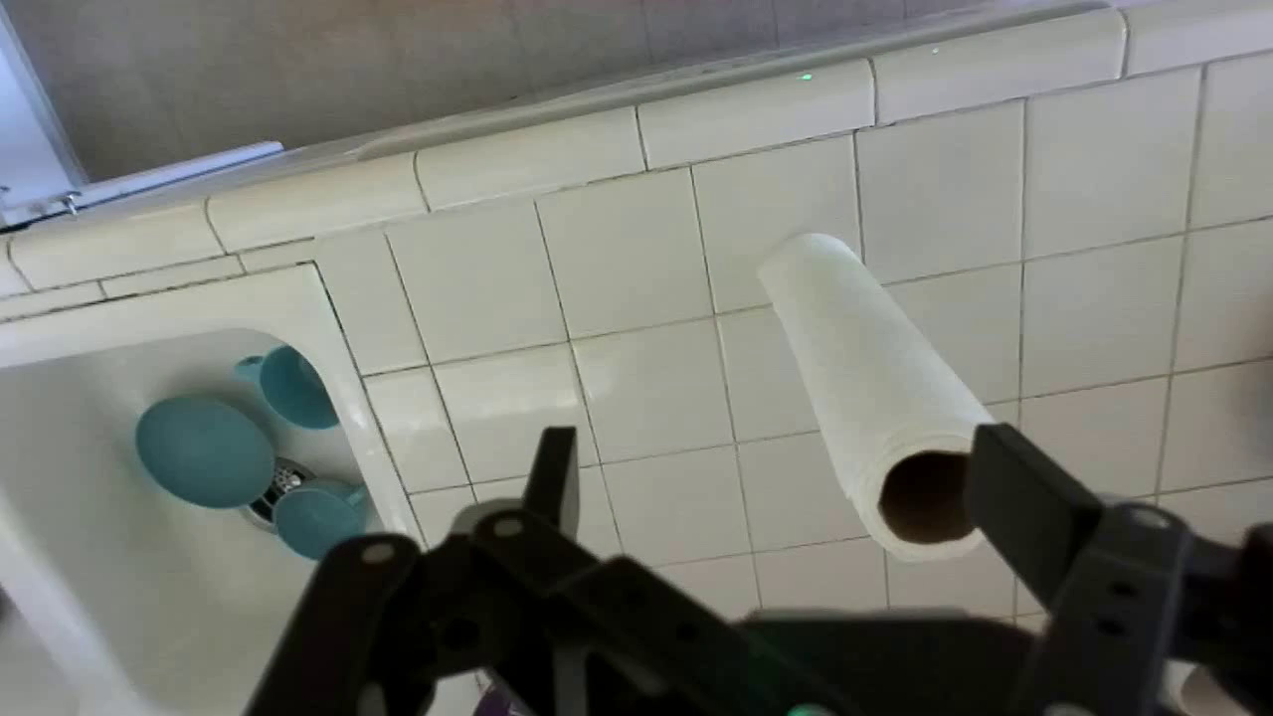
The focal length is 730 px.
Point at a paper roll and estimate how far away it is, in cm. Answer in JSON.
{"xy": [899, 411], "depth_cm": 28.5}
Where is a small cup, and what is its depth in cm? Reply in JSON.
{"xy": [280, 371], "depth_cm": 73.2}
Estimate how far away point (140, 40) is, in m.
1.35
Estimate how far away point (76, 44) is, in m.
1.35
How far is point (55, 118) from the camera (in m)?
1.40
